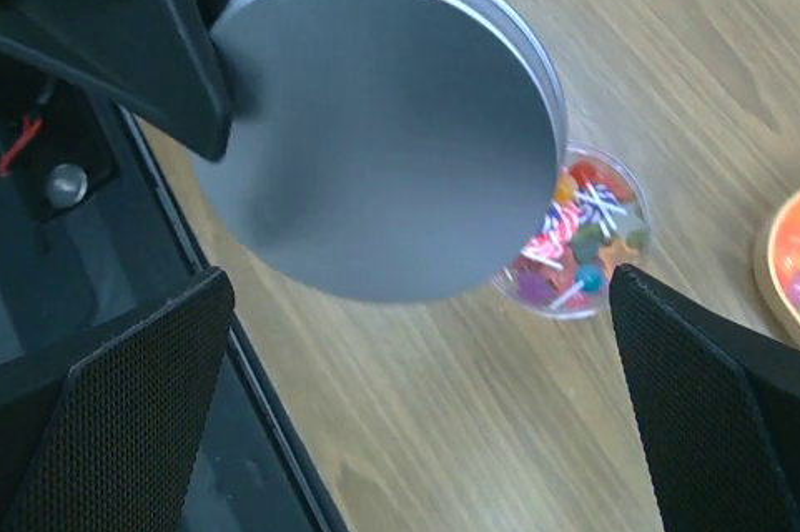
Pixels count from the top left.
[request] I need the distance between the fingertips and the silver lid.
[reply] 28 mm.
